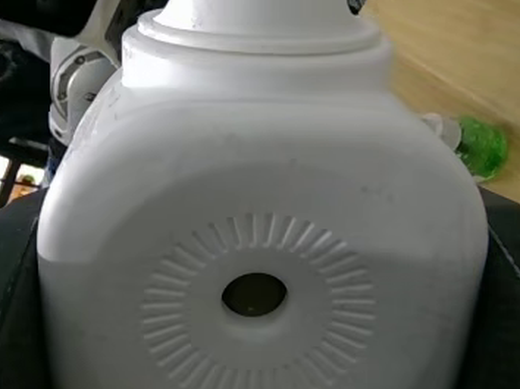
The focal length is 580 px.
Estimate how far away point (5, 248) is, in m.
0.073
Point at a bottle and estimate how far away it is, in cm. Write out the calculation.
Pixel: (265, 238)
Edge pixels: (46, 203), (484, 211)
Apparent size = sqrt((484 - 46)^2 + (211 - 203)^2) = 438 px
Real size: about 5.3 cm
Depth = focal length * real size / apparent size = 580 * 5.3 / 438 = 7.0 cm
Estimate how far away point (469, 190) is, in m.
0.069
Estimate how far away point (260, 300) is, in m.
0.073
